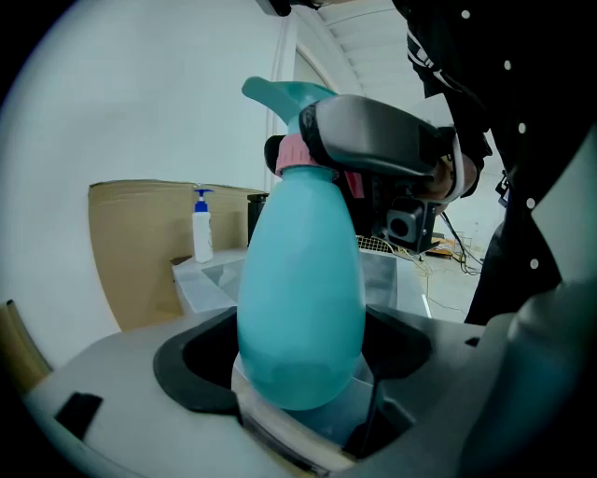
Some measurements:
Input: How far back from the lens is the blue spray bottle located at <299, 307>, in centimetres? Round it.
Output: 6
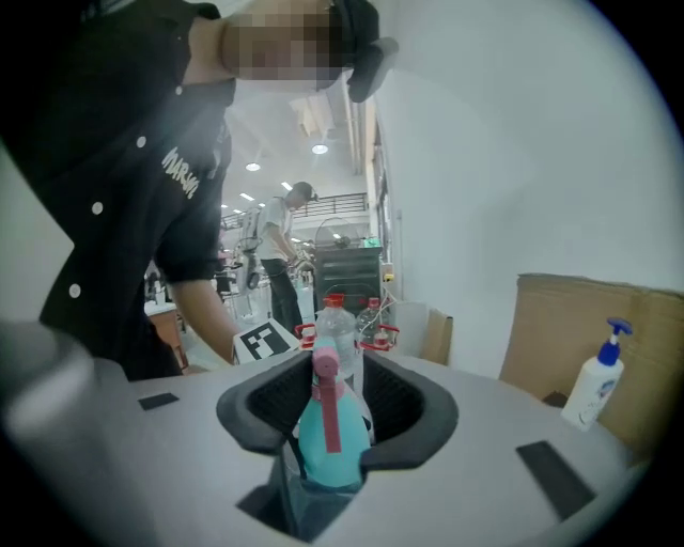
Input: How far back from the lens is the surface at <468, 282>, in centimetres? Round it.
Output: 53
